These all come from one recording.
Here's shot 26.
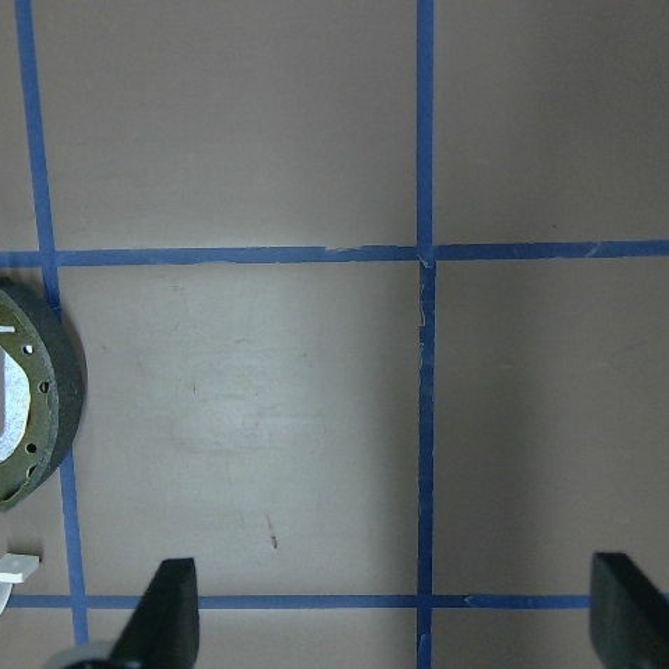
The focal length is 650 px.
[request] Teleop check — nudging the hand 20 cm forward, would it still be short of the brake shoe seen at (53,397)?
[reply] Yes
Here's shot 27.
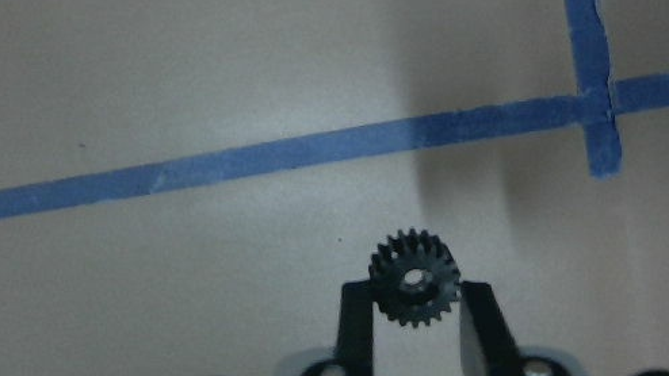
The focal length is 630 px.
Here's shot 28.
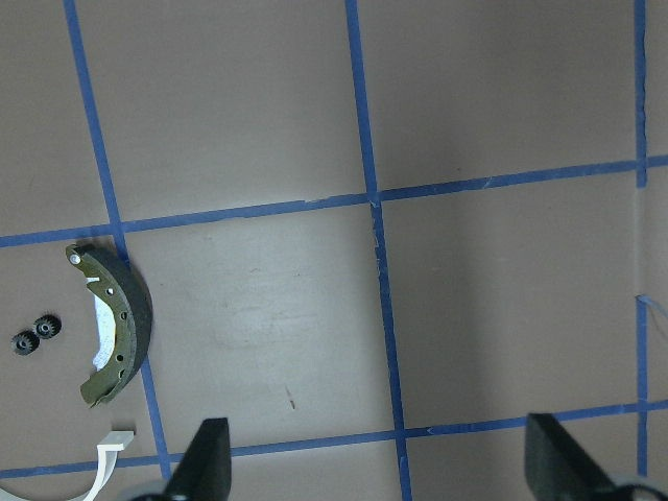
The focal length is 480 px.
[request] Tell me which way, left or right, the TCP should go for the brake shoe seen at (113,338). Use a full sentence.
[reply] The lateral correction needed for the brake shoe seen at (113,338) is to the left.
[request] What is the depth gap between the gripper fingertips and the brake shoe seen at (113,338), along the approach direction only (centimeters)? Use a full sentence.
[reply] In the pointing direction, the distance still to close between the jaws and the brake shoe seen at (113,338) is 29.0 cm.
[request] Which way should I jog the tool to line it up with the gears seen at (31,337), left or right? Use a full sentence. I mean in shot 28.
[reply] Relative to my fingers, the gears seen at (31,337) are on my left.
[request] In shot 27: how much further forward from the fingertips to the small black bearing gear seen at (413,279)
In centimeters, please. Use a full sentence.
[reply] The approach depth from the fingertips to the small black bearing gear seen at (413,279) is about 1.0 cm.
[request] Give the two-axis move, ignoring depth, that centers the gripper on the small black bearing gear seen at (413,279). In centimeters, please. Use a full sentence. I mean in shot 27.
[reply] Aligning the claw with the small black bearing gear seen at (413,279) in the gripper's frame takes 0.0 cm to the left and 0.7 cm up.
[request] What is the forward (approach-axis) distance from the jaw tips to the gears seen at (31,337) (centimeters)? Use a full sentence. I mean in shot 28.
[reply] The forward distance from the fingertips along the gripper's pointing direction to the gears seen at (31,337) is 29.9 cm.
